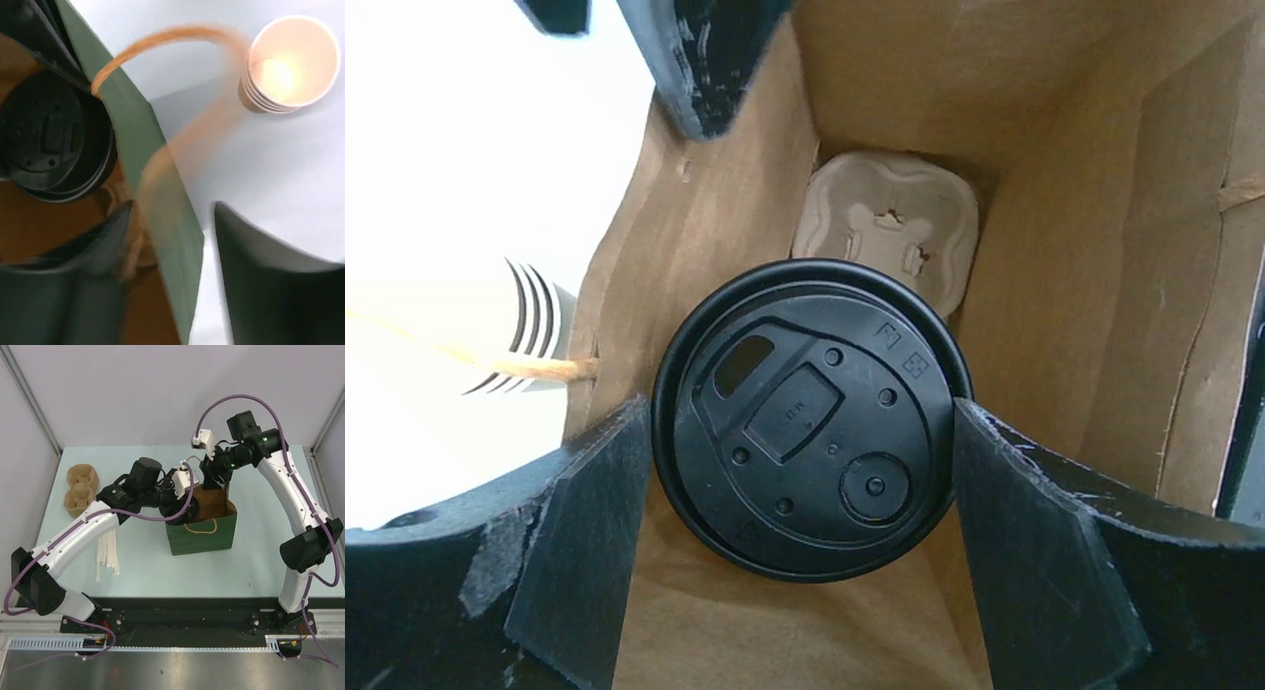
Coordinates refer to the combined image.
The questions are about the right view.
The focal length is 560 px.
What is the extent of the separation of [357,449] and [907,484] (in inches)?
17.98

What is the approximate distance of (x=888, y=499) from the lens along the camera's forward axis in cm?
14.6

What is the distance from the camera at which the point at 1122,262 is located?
0.169m

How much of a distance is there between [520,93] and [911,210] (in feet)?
1.090

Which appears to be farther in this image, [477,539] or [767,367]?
[767,367]

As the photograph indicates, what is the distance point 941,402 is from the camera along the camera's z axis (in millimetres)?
143

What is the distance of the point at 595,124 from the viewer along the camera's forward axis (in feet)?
1.405

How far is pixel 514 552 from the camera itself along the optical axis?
75mm

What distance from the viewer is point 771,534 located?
144 millimetres

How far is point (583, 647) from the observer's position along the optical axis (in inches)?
3.87

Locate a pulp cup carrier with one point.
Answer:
[884,231]

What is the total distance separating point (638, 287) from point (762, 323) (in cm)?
3.1

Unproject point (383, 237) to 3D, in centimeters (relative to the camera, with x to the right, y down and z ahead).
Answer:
(-33.6, -8.6, 43.6)

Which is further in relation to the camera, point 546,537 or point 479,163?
point 479,163

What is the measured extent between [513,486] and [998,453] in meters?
0.088

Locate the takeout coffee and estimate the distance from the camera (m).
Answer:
[806, 417], 0.143 m

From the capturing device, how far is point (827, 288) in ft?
0.474

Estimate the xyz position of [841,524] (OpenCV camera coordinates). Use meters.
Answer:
(0.008, 0.046, 0.146)

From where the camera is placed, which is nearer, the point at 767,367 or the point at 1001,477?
the point at 1001,477
